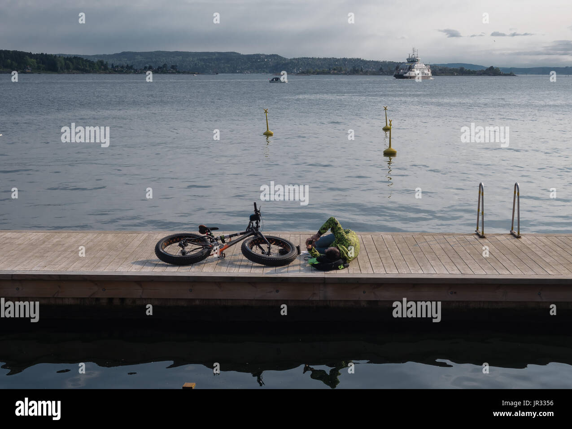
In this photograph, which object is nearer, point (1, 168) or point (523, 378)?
point (523, 378)

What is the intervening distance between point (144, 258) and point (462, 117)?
2584 inches

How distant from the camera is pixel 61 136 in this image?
4711 cm

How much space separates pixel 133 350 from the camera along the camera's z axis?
1072 centimetres

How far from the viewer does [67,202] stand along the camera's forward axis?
932 inches

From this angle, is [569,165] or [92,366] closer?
[92,366]

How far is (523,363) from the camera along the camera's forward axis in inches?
409

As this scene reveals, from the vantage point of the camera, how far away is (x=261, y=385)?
969 cm

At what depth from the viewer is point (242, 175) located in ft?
98.5

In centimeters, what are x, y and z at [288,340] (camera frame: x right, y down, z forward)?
(5, 242, 1098)

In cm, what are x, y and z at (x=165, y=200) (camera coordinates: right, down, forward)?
(-501, -57, 2385)

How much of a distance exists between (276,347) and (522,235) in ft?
21.1

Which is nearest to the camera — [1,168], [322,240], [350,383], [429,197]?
[350,383]

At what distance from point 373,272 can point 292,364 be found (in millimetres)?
2268

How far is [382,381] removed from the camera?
9.85 meters

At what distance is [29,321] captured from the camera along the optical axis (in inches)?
447

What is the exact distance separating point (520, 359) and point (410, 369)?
83.1 inches

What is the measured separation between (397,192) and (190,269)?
657 inches

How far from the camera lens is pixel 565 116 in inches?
2885

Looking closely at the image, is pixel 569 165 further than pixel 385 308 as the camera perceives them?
Yes

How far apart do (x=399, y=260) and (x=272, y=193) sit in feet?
47.9

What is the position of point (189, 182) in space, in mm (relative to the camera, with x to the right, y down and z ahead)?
(-4698, -1533, 27753)

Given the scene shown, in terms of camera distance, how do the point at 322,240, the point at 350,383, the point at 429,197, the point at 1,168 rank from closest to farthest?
1. the point at 350,383
2. the point at 322,240
3. the point at 429,197
4. the point at 1,168
